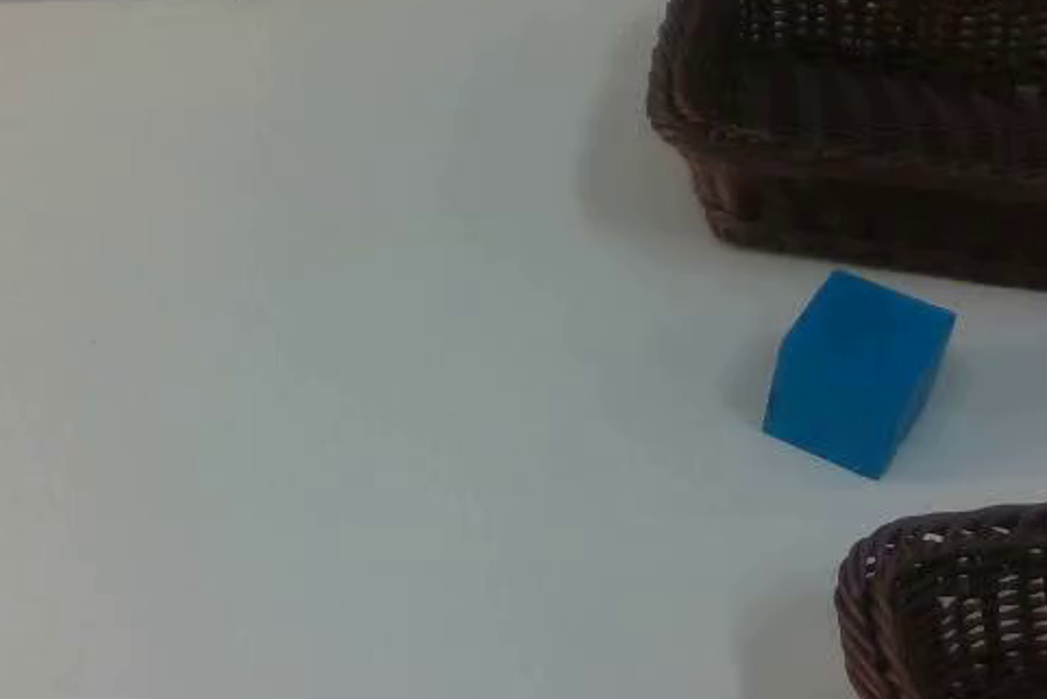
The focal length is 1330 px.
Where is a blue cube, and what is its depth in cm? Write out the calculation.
Location: (863, 351)
Edge pixels: (818, 453), (889, 289)
Apparent span = sqrt((889 - 818)^2 + (453 - 289)^2) = 179 px
True span ≈ 6.7 cm
Distance = focal length * true span / apparent span = 1330 * 6.7 / 179 = 49.8 cm
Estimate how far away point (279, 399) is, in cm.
54.6
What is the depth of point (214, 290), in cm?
59.0
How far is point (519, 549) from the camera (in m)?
0.49
